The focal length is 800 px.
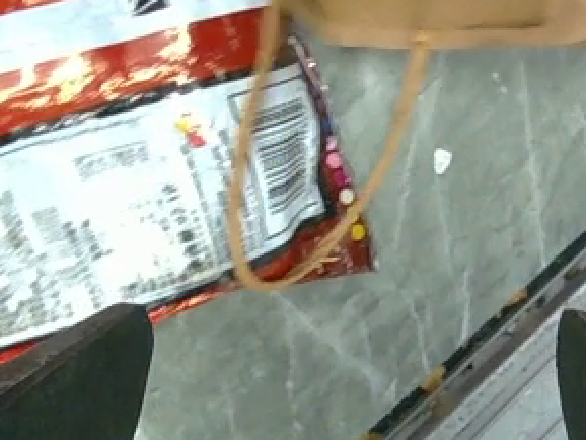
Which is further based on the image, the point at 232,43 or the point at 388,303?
the point at 388,303

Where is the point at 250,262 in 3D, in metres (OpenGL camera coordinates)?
(-0.013, -0.013, -0.253)

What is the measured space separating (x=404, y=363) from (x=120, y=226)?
0.143 metres

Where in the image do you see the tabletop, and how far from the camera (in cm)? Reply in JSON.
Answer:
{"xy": [548, 205], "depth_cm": 34.5}

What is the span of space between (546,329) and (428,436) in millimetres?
75

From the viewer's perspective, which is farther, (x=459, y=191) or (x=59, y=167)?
(x=459, y=191)

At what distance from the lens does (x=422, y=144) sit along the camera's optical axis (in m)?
0.313

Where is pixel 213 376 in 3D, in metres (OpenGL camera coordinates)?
(-0.027, -0.055, -0.286)

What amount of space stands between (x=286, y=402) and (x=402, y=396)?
5.2 centimetres

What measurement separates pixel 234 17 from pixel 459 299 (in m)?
0.157

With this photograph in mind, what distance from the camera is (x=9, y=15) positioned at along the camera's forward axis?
223 mm

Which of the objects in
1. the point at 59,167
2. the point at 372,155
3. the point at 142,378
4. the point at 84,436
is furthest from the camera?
the point at 372,155

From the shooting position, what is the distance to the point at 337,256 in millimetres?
278

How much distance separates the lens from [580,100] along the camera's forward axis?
1.141 ft

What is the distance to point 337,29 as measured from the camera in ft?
0.806

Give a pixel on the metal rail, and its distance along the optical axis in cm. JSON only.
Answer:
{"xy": [507, 428], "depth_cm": 34.6}

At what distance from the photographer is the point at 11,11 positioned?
0.223 meters

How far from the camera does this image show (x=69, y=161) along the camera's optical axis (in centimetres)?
22.5

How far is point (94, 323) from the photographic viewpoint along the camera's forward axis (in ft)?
0.441
